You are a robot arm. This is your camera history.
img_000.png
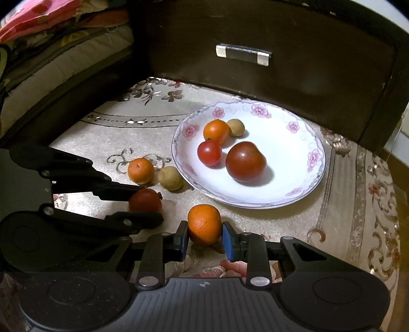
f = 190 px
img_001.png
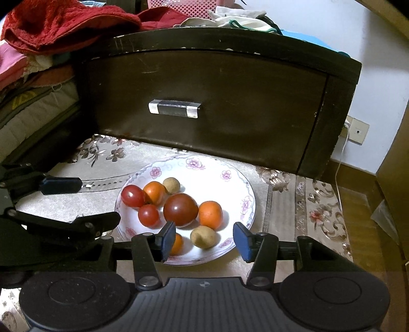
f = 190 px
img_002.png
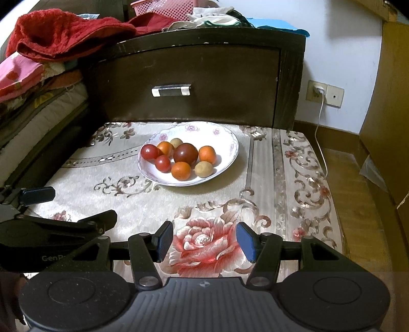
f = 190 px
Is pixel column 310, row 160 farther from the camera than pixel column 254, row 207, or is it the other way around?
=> pixel column 310, row 160
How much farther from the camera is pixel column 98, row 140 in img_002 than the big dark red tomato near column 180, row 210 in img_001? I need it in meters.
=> 0.223 meters
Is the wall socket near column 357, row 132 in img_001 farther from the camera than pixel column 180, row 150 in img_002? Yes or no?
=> yes
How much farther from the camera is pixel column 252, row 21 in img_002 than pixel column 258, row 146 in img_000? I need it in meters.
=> 0.177 meters
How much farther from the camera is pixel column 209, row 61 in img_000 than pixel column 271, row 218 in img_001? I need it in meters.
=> 0.045 meters
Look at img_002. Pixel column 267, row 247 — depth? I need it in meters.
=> approx. 0.079 meters
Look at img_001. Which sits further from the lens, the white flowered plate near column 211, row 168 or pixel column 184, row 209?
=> the white flowered plate near column 211, row 168
